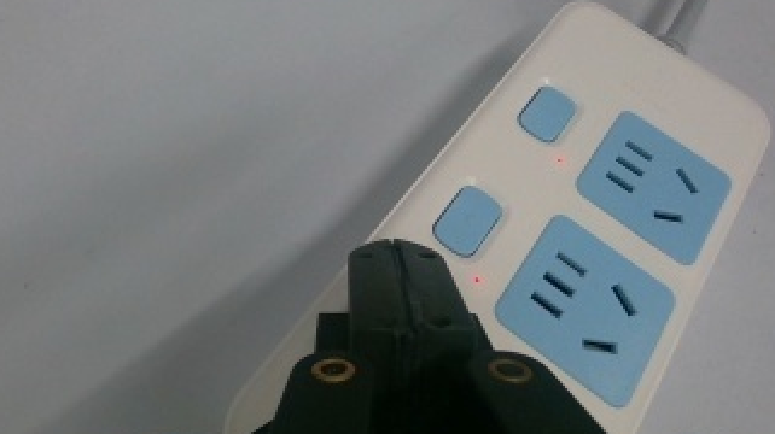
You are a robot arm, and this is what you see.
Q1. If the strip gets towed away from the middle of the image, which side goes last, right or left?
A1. Left.

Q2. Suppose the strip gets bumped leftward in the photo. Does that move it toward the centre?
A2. Yes.

